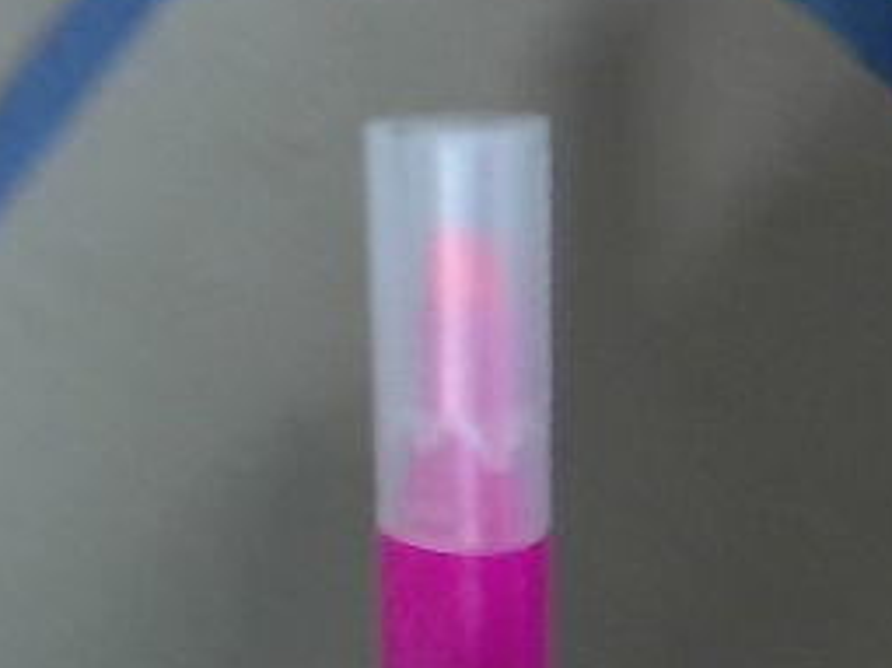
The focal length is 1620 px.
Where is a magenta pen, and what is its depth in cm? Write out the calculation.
Location: (459, 187)
Opposite edges: (383, 633), (547, 633)
Span in pixels = 547 - 383 = 164 px
Real span ~ 1.5 cm
Distance = focal length * real span / span in pixels = 1620 * 1.5 / 164 = 14.8 cm
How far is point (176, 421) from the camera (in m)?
0.228
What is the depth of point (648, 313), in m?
0.220
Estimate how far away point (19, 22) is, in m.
0.213
